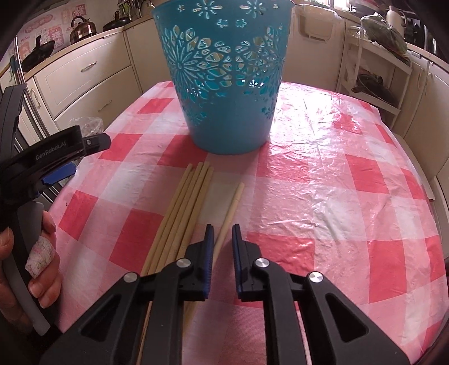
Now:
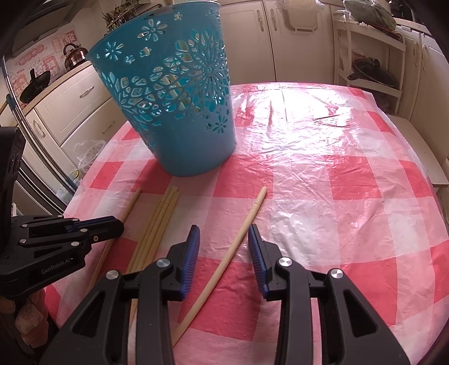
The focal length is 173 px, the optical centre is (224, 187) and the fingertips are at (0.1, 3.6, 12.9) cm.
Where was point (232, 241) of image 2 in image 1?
[282, 218]
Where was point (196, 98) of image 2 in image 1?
[265, 80]
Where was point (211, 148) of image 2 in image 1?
[258, 131]
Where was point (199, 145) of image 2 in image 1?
[250, 125]
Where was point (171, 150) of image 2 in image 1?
[221, 125]
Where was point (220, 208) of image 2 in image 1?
[265, 187]
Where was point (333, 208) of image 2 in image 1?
[357, 196]
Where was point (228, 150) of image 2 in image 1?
[266, 136]
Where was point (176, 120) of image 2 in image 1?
[241, 95]
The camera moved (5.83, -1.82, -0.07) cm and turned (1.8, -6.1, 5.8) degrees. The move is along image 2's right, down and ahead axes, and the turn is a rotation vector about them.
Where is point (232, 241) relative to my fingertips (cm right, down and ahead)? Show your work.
In image 1: (282, 218)
Lens distortion: small
Without the rotation = (282, 218) rotated by (-1.8, 6.1, -5.8) degrees = (307, 218)
Parallax in x = 307 − 232 = 75 px
Pixels from centre = 307 − 224 = 83 px
Depth = (focal length × move right − pixels from centre × move ahead) ÷ parallax = (173 × 5.83 − 83 × (-0.07)) ÷ 75 = (1008.59 − (-5.81)) ÷ 75 = 1014.4 ÷ 75 = 13.5 cm
Right of the camera = (x − centre x) × depth ÷ focal length = (232 − 224) × 13.5 ÷ 173 = 0.6 cm
Down from the camera = (y − centre y) × depth ÷ focal length = (241 − 187) × 13.5 ÷ 173 = 4.2 cm
Offset = (right, down, depth) − fingertips = (0.6, 4.2, 13.5) − (0.1, 3.6, 12.9) = (0.5, 0.6, 0.6) cm
Would closing now pinch that exact spot? yes
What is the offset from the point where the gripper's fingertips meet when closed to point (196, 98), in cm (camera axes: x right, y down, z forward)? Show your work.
In image 1: (265, 80)
Lens distortion: too large to triangulate
Depth by eye ≈ 11.9 cm
Right of the camera ≈ -2.2 cm
Down from the camera ≈ -6.9 cm
Offset = (right, down, depth) − fingertips = (-2.2, -6.9, 11.9) − (0.1, 3.6, 12.9) = (-2.3, -10.5, -1.0) cm
Would closing now pinch that exact spot? no
